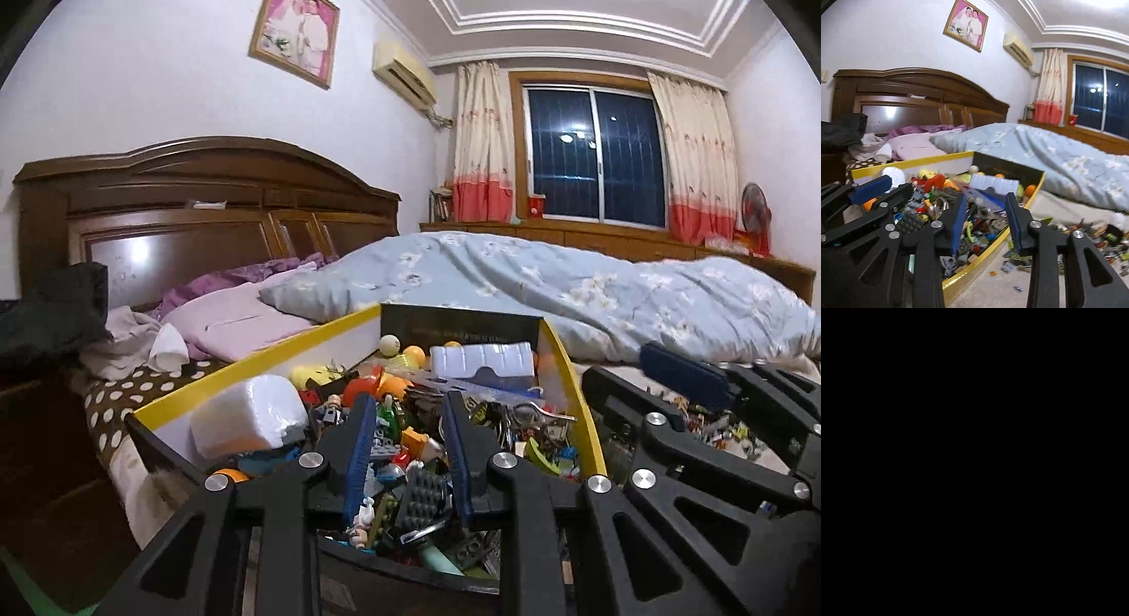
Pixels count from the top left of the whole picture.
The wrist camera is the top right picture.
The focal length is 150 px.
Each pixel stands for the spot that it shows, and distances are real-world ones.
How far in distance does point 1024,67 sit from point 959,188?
8.999 ft

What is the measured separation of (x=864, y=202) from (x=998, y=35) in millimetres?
2265

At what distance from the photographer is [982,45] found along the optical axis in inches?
54.51

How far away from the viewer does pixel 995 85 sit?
1.796 meters

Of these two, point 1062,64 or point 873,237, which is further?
point 1062,64

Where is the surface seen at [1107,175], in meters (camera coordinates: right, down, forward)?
(0.569, 0.089, 0.423)

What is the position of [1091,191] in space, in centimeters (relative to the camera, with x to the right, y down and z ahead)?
(43.0, 13.8, 39.8)

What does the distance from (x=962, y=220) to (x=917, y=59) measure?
1.307m

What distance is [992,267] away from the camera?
184 mm

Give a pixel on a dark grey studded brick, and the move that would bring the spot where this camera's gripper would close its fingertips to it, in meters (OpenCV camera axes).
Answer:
[909, 222], offset (-0.096, 0.046, 0.032)

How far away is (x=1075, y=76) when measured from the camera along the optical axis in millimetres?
2055

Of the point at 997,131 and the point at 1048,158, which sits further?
the point at 997,131

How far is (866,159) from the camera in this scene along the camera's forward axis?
0.564 metres

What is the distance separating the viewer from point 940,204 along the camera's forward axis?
0.650 feet

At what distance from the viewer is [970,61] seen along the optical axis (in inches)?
54.19

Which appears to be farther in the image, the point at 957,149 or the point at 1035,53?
the point at 1035,53

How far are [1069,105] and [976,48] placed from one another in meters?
1.942

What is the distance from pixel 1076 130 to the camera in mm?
1885

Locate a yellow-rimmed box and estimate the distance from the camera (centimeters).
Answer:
(910, 164), 39.3 centimeters
